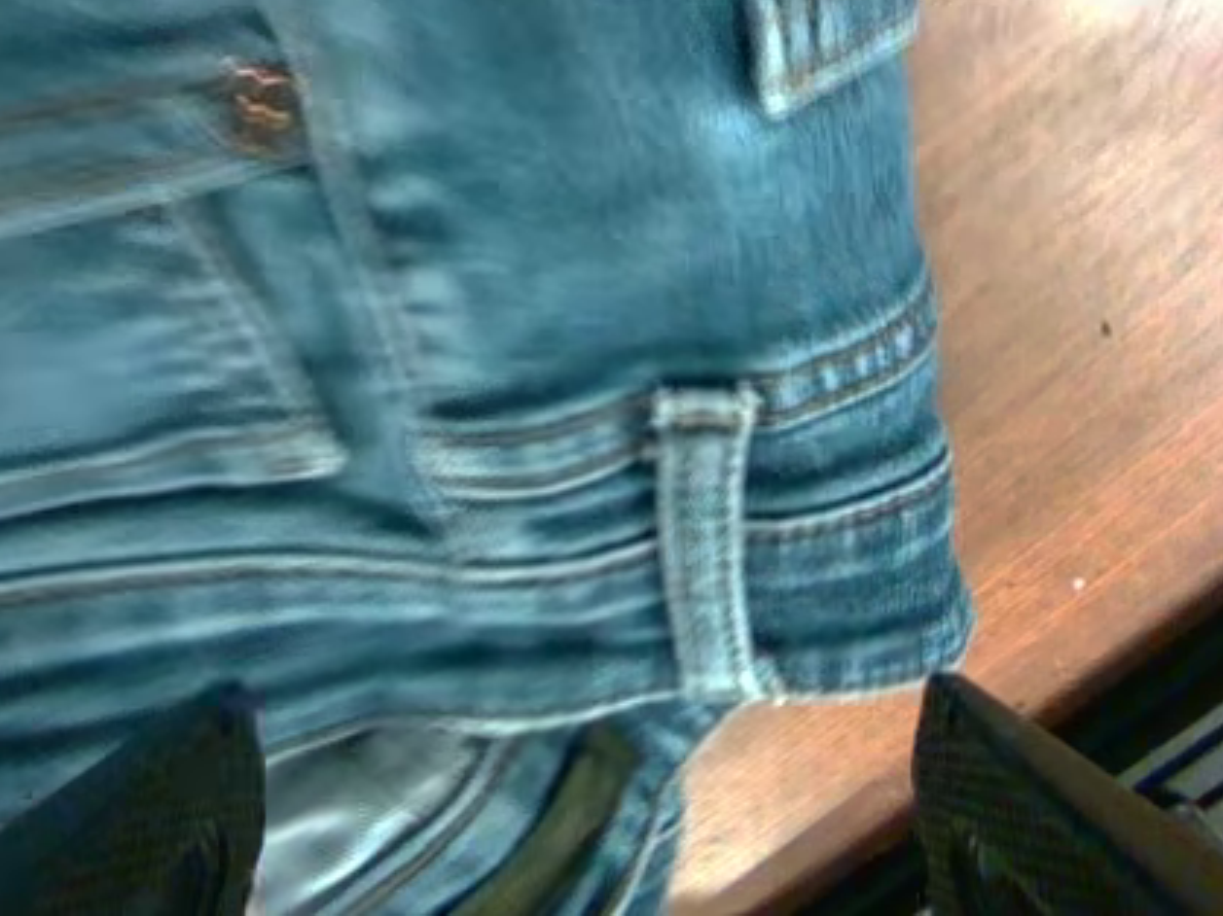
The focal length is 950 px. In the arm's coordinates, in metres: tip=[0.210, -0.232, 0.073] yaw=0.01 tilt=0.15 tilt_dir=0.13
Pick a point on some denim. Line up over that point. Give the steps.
Denim: at (296, 301)
Where the gripper would land: (523, 407)
Offset right in the image ~ -0.036 m
Offset up in the image ~ 0.019 m
Image right, in the arm's axes = (cos(yaw), sin(yaw)) = (cos(0.01), sin(0.01)) = (1.000, 0.010)
Image up, in the arm's axes = (-sin(yaw), cos(yaw)) = (-0.010, 1.000)
Move = offset right * image right + offset up * image up = -0.036 * (1.000, 0.010) + 0.019 * (-0.010, 1.000) = (-0.036, 0.019) m
New position = tip + move = (0.210, -0.232) + (-0.036, 0.019) = (0.174, -0.213) m
Distance to move = sqrt((-0.036)**2 + 0.019**2) = 0.041 m
Lined up to begin with (within 0.02 m)? 0.041 >= 0.02, so no
